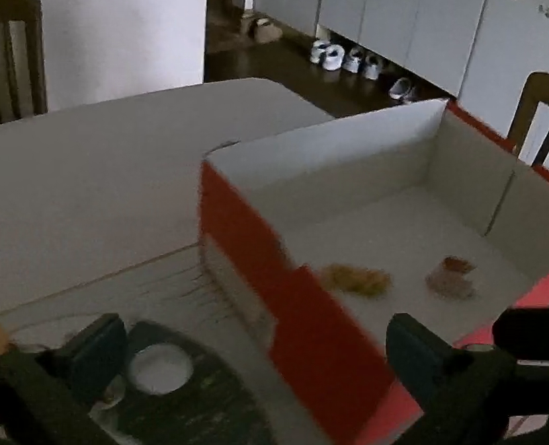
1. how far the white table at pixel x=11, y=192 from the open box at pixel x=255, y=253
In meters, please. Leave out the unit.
0.29
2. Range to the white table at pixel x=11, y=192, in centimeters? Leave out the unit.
45
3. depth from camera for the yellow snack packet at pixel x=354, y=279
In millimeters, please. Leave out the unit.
402
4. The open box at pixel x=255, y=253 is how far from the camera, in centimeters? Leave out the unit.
32
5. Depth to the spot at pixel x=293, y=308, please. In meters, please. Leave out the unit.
0.30
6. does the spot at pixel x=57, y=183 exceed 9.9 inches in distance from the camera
yes
